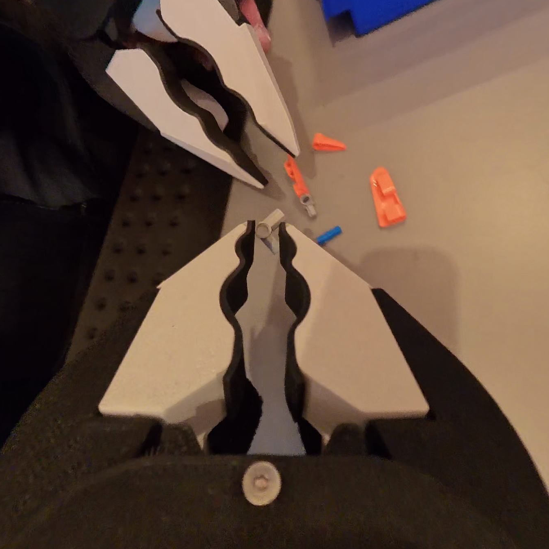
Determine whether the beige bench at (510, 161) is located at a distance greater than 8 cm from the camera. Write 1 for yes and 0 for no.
1
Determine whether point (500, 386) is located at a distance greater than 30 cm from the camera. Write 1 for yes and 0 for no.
0
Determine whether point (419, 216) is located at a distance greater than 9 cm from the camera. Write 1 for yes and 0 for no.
1
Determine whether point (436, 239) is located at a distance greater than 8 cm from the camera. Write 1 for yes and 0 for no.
1
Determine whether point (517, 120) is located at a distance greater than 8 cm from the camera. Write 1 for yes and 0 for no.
1
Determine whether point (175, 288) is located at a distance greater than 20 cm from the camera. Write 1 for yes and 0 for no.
0
